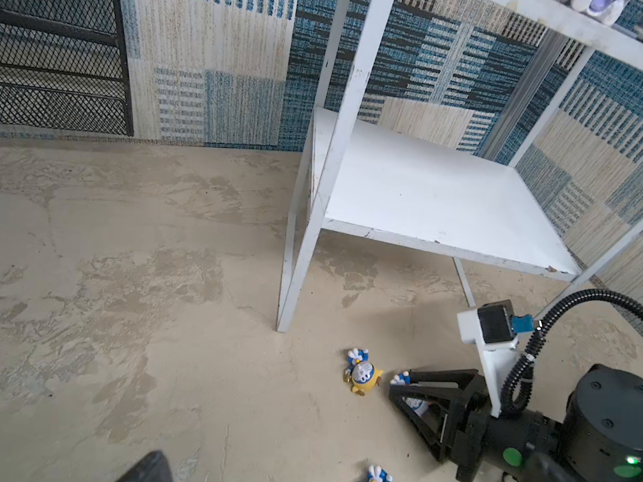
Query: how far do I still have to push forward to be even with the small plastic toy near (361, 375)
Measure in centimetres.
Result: ~22 cm
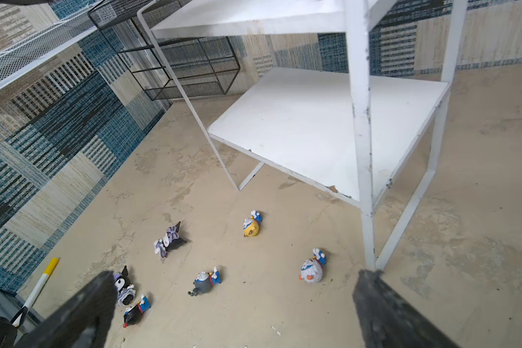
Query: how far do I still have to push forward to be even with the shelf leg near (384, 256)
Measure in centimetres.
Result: ~18 cm
